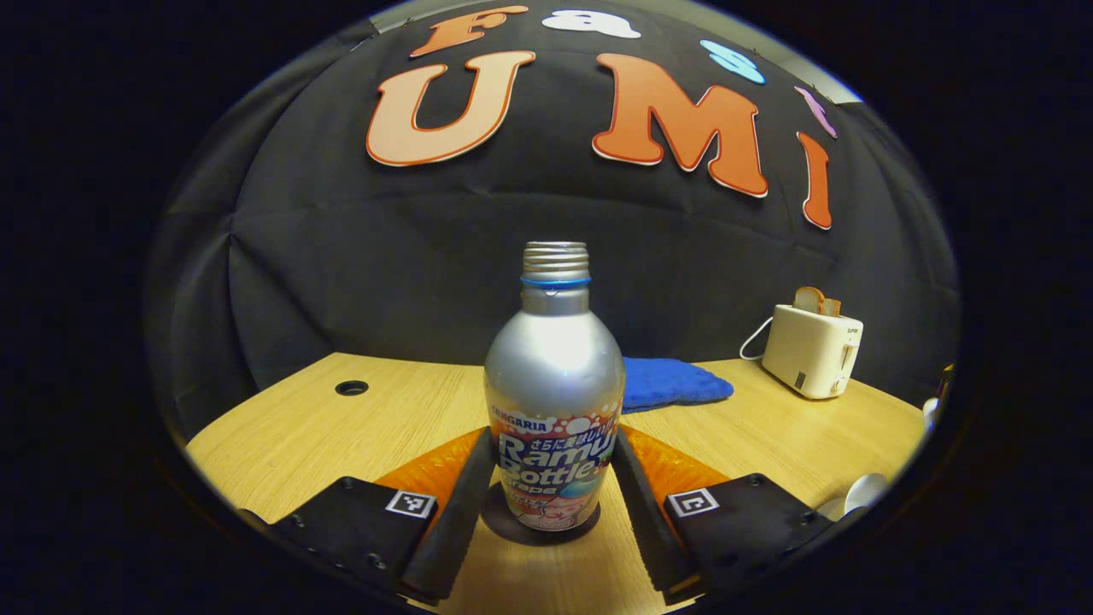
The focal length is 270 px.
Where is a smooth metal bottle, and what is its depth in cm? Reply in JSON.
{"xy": [554, 401], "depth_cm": 8.8}
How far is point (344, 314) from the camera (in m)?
0.383
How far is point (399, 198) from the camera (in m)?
0.317
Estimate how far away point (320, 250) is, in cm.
32.9
